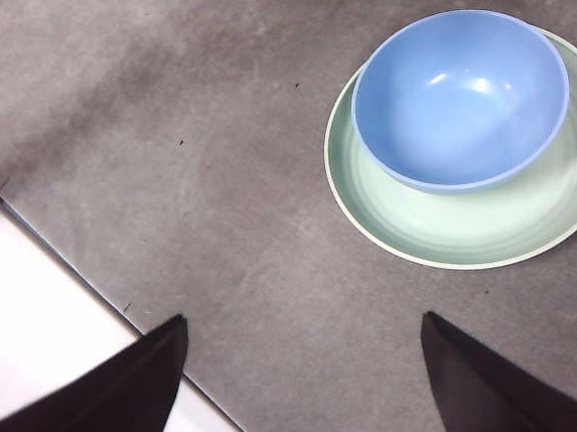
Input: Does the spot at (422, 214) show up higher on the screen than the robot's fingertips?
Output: yes
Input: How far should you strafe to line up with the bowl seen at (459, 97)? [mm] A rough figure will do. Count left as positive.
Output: -125
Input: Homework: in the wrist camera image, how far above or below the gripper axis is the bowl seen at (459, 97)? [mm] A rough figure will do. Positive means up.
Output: 31
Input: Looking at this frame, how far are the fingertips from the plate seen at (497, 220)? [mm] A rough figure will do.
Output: 245
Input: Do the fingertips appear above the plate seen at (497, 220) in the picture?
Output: no
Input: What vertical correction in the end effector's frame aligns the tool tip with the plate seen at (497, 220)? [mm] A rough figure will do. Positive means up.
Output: -46
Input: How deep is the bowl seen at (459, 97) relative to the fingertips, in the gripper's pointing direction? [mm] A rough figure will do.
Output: 272
